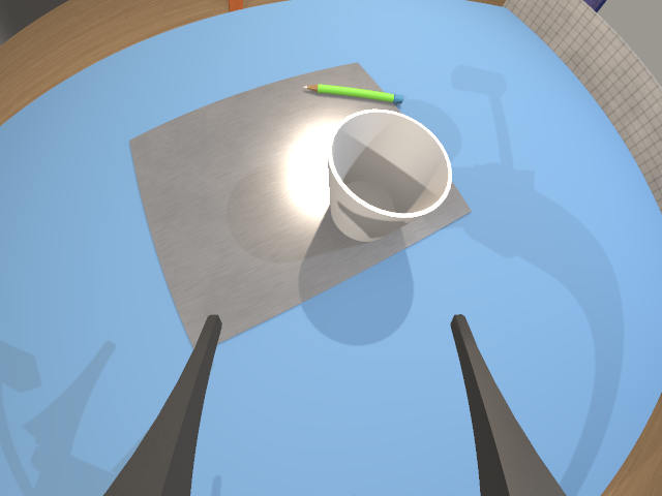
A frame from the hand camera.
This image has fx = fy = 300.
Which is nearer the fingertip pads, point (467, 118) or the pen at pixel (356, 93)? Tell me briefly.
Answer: It's the pen at pixel (356, 93) that's closer.
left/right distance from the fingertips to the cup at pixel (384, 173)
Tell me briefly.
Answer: Close to 4.3 cm right.
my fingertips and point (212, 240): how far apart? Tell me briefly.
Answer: Around 17.0 cm to point (212, 240).
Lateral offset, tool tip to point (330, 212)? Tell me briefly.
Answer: Close to 0.4 cm left.
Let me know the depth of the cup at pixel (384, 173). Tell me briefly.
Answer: About 25.6 cm from the camera.
